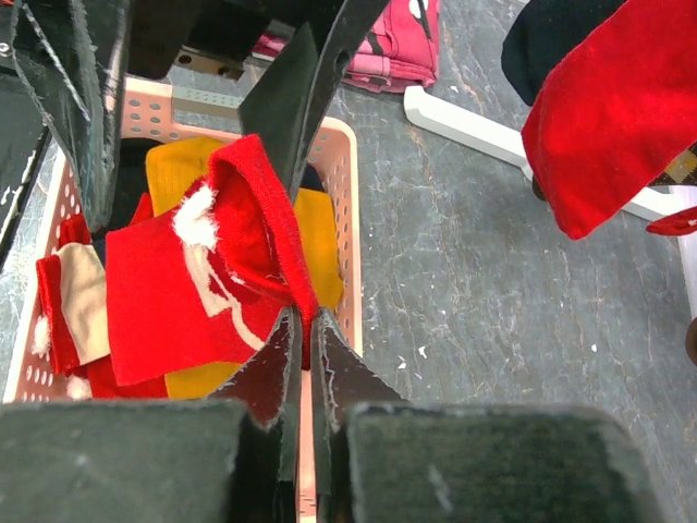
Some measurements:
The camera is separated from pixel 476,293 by 0.479 metres.
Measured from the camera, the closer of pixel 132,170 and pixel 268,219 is pixel 268,219.
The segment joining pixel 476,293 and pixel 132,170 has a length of 0.336 metres.
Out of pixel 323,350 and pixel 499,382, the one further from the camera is pixel 499,382.
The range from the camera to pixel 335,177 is 0.398 metres.
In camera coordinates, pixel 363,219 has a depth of 0.459 metres.
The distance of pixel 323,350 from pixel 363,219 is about 0.361 metres.
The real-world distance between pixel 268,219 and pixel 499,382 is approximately 0.381 metres.
